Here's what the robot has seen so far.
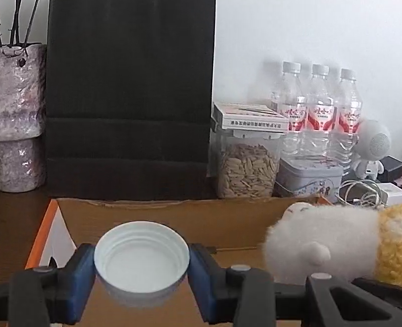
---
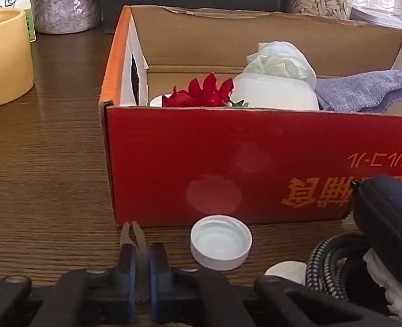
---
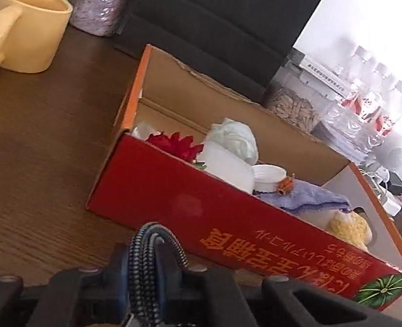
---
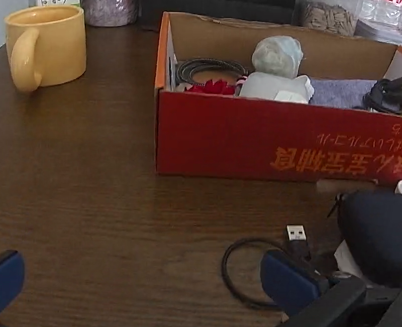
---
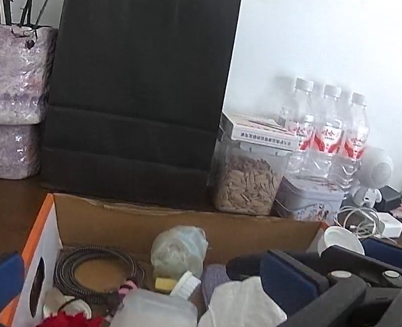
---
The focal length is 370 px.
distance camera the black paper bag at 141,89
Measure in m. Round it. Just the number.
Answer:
0.51
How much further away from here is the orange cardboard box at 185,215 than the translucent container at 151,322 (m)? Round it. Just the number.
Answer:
0.14
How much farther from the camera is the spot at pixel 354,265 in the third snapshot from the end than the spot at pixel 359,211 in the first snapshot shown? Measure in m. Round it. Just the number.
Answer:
0.09
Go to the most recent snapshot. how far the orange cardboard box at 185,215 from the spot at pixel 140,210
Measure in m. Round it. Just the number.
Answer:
0.05
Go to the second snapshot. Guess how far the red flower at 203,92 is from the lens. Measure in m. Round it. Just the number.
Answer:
0.21
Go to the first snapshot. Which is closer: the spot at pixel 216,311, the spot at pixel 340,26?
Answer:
spot at pixel 216,311
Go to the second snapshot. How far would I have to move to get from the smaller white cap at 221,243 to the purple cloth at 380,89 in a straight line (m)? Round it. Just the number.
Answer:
0.16
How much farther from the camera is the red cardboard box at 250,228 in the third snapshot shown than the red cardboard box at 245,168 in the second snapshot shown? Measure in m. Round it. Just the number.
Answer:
0.09
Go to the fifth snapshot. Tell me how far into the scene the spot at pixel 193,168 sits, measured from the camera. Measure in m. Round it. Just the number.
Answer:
0.55
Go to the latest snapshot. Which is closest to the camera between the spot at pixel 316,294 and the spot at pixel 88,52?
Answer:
spot at pixel 316,294
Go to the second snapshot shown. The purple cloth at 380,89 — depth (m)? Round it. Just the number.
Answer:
0.24
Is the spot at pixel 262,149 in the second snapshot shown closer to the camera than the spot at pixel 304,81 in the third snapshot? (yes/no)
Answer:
Yes.
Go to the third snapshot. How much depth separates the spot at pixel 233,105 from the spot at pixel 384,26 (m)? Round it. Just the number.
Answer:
0.21
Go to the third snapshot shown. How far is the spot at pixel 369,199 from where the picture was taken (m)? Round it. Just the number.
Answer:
0.44
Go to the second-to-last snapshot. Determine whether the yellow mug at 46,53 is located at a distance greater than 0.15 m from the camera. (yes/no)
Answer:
Yes.
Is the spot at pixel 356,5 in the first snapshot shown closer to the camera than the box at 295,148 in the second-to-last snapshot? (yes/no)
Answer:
No.
